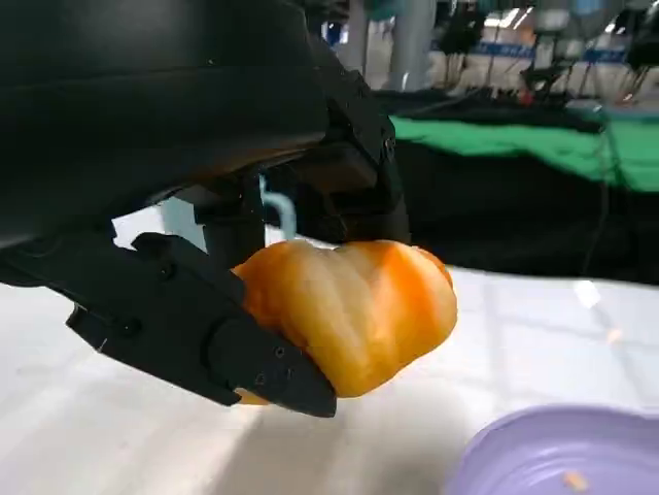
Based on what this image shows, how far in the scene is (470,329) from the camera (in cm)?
31.2

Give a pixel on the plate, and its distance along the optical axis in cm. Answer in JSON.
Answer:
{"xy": [556, 458], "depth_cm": 19.2}

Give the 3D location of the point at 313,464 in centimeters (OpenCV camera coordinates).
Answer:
(-1.0, 10.5, 19.6)

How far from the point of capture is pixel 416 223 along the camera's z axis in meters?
0.59

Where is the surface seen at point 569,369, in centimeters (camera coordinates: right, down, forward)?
(16.0, 8.2, 27.4)

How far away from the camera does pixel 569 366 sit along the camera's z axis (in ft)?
0.91

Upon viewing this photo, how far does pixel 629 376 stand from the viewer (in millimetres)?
270

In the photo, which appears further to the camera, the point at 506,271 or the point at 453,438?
the point at 506,271

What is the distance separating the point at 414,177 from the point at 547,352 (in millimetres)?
350

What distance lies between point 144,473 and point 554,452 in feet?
0.64

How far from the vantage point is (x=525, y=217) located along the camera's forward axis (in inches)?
22.43

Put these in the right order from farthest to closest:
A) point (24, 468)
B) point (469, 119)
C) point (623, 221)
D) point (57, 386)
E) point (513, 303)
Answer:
point (469, 119), point (623, 221), point (513, 303), point (57, 386), point (24, 468)

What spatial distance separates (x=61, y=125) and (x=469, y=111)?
79.7 cm

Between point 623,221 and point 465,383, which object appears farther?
point 623,221

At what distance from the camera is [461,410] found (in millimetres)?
234

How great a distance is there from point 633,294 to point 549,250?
0.631ft

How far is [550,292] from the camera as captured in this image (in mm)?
376

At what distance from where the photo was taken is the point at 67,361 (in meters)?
0.25
